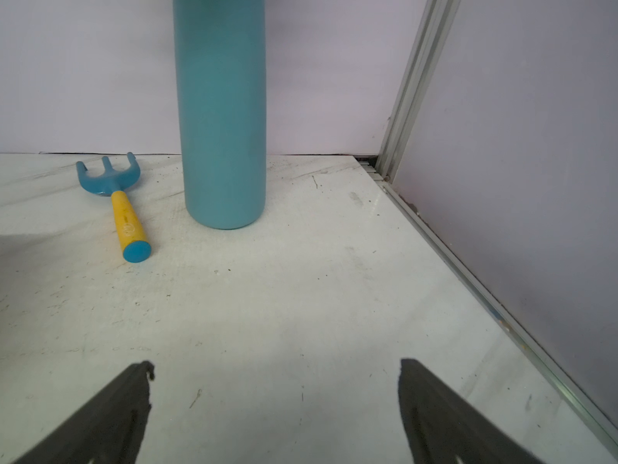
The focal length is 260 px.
Q: How far apart are the fingertips and the blue vase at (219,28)? Round it. Tell me briefly.
A: 0.22 metres from the fingertips.
Q: Camera-to-yellow handle range? Round it. Tell me briefly.
A: 0.25 metres.
Q: Need to know: does aligning with the yellow handle require a leftward move of the jaws? Return a boolean.
A: true
